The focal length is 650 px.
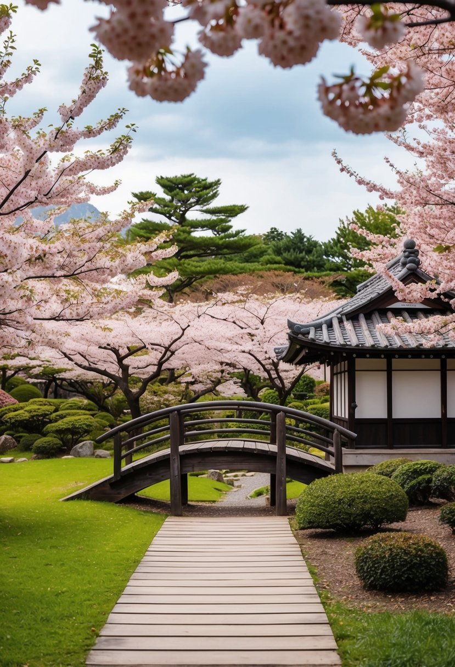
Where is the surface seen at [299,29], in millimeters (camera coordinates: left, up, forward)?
(-214, 906, 1952)

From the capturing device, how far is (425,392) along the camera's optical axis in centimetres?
1450

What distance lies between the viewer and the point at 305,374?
2825 cm

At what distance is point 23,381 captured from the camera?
97.2ft

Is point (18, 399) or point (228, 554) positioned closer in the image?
point (228, 554)

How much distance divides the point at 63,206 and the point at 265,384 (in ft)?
50.7

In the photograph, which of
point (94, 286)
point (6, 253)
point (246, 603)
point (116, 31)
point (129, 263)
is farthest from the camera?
point (94, 286)

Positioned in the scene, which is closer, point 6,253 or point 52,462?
point 6,253

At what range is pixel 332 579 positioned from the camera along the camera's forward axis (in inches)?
266

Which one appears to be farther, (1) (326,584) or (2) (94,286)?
(2) (94,286)

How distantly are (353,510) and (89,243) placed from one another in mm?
5277

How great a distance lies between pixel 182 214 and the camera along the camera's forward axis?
1347 inches

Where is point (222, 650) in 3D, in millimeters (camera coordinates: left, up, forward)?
(35, -2276, 4695)

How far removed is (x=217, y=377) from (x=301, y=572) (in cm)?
1766

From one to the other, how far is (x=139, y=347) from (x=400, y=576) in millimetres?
15711

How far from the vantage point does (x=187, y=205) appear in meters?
34.2

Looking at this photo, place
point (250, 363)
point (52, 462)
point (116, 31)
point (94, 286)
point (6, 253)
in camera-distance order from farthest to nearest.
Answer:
point (250, 363) → point (52, 462) → point (94, 286) → point (6, 253) → point (116, 31)

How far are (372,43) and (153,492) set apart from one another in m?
12.9

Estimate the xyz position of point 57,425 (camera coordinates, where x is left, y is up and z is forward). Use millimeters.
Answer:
(5606, -3029, 21578)

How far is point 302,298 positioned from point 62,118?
1834cm

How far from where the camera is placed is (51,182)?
8.05 metres

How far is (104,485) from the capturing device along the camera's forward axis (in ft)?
39.3

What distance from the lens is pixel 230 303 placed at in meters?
23.4
